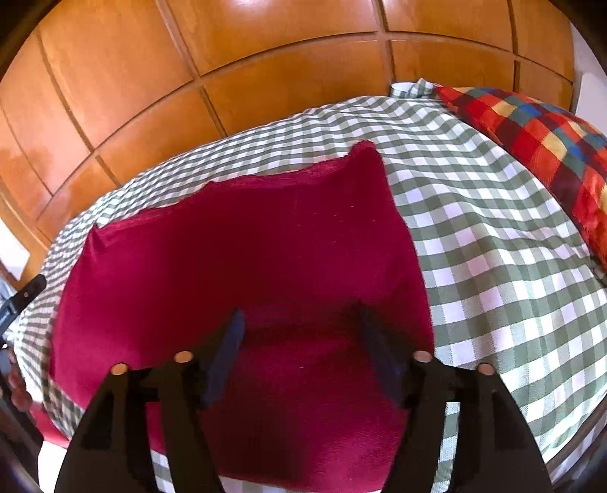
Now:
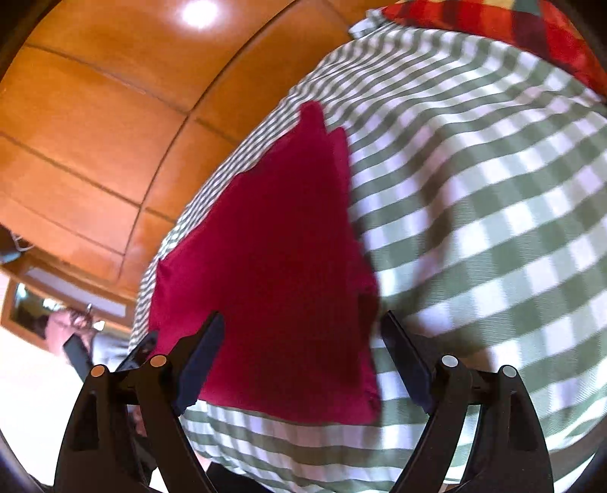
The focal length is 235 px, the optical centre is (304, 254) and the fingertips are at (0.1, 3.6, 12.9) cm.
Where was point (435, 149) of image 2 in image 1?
[477, 253]
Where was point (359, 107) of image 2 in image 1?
[401, 172]
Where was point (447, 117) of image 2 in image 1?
[488, 228]
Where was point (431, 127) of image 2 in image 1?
[476, 232]
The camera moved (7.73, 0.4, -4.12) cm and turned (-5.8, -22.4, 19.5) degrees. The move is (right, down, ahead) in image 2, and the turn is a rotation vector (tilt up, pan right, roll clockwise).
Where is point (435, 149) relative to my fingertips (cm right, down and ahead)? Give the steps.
Same point in image 1: (477, 253)
Lens distortion: too large to triangulate
Estimated depth: about 11.9 cm
Right of the camera: about 8.2 cm
Down from the camera: about -6.5 cm
From the fingertips = (right, down, depth) - fingertips = (8.2, -6.5, 11.9) - (0.1, 3.6, 12.9) = (8.1, -10.1, -1.0) cm
Would the fingertips close on that exact spot? no
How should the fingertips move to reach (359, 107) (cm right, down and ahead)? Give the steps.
Same point in image 1: (401, 172)
Lens distortion: significant, but it mostly cancels in the depth
Without the rotation = (401, 172) rotated by (5.8, 22.4, -19.5) degrees = (491, 61)
Shift in x = 491 - 359 = 132 px
Pixels from centre = 491 - 304 = 187 px
Depth = (focal length * move right - pixels from centre * move ahead) / shift = (235 * 7.73 - 187 * (-4.12)) / 132 = (1816.55 - (-770.44)) / 132 = 2586.99 / 132 = 19.6 cm
Right of the camera: about 5.4 cm
Down from the camera: about -14.6 cm
From the fingertips = (right, down, depth) - fingertips = (5.4, -14.6, 19.6) - (0.1, 3.6, 12.9) = (5.3, -18.2, 6.7) cm
Would the fingertips close on that exact spot? no
